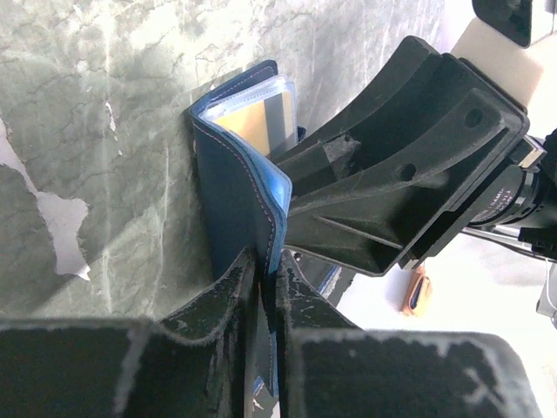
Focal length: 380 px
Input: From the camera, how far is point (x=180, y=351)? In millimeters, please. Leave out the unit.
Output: 41
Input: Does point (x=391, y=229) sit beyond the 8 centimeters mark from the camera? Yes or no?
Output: Yes.
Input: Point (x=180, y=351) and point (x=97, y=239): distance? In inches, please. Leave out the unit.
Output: 4.8
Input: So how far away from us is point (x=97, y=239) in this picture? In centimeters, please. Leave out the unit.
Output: 14.8
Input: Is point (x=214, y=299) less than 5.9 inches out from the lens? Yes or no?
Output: Yes.
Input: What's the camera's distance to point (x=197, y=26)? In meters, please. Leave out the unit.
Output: 0.166
